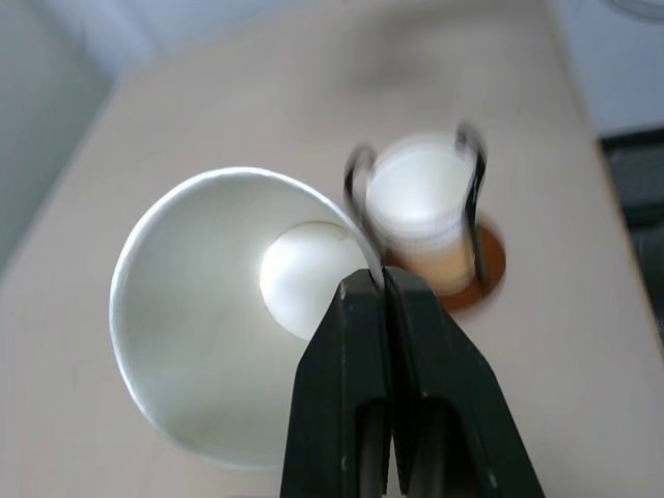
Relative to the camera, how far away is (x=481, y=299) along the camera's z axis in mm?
312

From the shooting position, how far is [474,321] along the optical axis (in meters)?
0.31

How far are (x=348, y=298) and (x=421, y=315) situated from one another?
0.01 metres

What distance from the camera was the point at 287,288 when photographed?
14.6 centimetres

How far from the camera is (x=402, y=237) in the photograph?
0.27 m

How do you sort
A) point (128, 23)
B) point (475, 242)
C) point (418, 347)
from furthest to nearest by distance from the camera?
1. point (128, 23)
2. point (475, 242)
3. point (418, 347)

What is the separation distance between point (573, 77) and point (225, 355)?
0.43m

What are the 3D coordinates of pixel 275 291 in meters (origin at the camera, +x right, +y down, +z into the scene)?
(-0.020, 0.015, 0.147)

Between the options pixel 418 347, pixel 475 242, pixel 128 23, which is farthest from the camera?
pixel 128 23

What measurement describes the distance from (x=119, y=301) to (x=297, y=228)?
0.212 feet

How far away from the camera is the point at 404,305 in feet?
0.24

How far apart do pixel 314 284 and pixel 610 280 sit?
256 mm

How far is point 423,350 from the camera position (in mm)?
65

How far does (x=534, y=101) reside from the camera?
1.303 feet

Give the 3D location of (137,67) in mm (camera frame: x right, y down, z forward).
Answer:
(-405, -381, 843)

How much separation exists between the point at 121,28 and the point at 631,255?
3.253 feet

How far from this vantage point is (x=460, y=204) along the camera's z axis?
10.19 inches

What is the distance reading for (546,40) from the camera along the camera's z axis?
1.412 ft

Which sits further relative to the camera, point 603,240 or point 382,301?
point 603,240

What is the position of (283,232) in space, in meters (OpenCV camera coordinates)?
(-0.017, -0.006, 0.143)

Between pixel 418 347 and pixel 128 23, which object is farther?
pixel 128 23

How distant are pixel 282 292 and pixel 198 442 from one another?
63 mm
